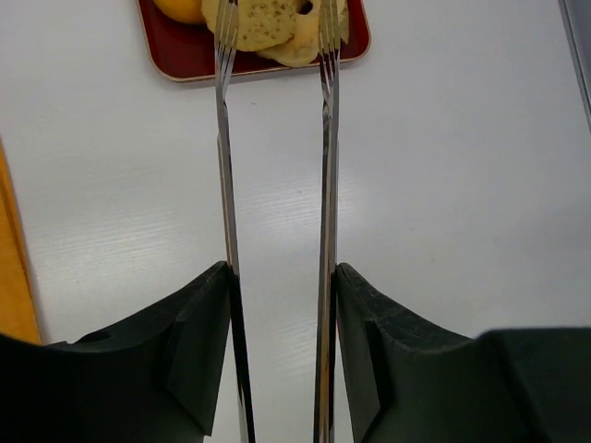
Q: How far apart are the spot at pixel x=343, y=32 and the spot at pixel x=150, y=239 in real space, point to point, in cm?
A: 29.8 cm
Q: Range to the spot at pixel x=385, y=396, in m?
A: 0.065 m
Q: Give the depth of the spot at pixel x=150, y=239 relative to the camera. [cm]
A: 35.0 cm
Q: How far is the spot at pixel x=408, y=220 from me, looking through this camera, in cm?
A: 41.6 cm
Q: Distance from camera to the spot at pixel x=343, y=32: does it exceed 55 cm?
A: no
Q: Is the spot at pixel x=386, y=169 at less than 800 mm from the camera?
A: yes
